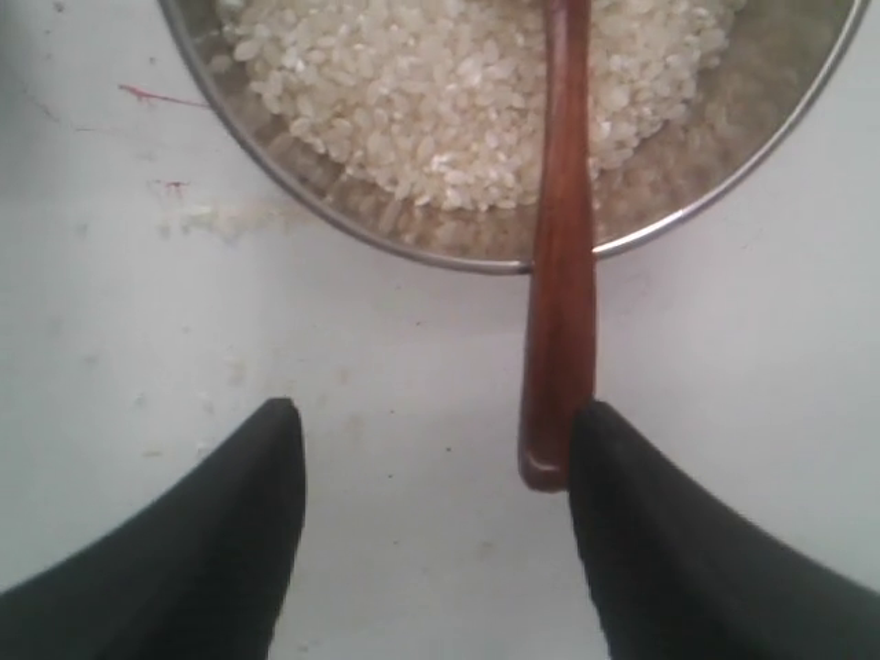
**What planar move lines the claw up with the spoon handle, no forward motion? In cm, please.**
Right 2.6 cm; up 2.8 cm.

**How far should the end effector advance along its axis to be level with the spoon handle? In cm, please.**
About 3.0 cm.

